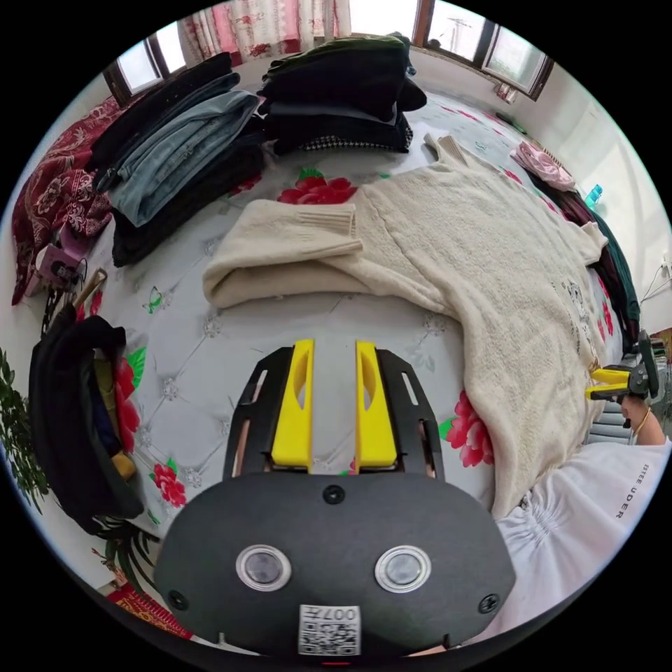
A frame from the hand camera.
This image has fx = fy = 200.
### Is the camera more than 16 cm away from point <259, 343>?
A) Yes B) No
A) Yes

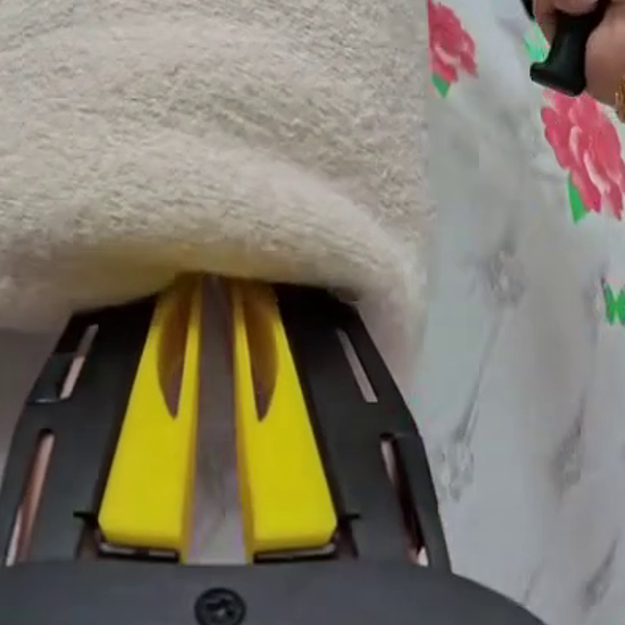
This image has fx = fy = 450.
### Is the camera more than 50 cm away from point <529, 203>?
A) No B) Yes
A) No

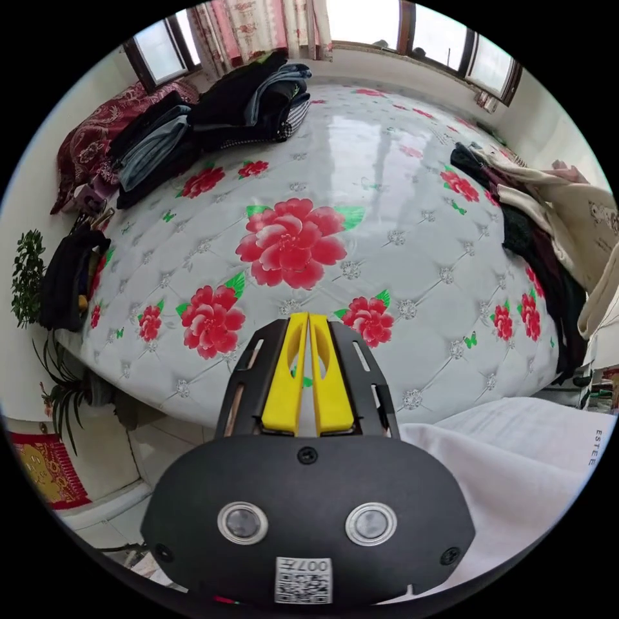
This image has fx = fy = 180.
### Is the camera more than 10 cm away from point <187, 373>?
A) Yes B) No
A) Yes

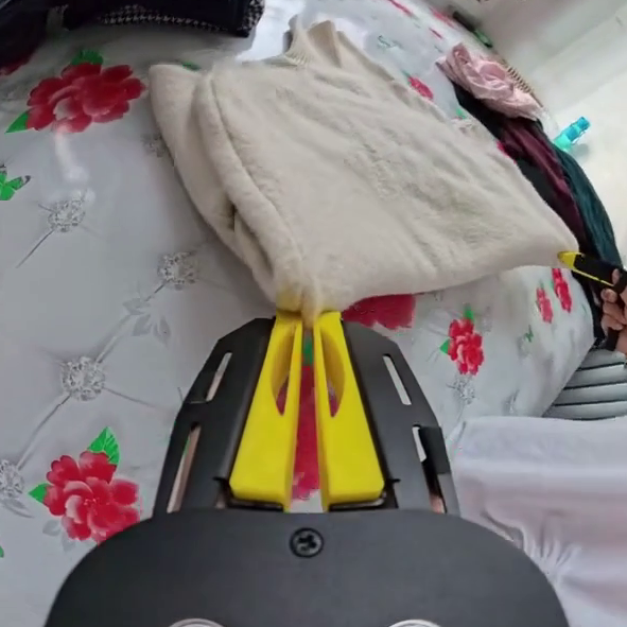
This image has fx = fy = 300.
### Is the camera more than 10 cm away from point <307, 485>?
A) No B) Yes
B) Yes

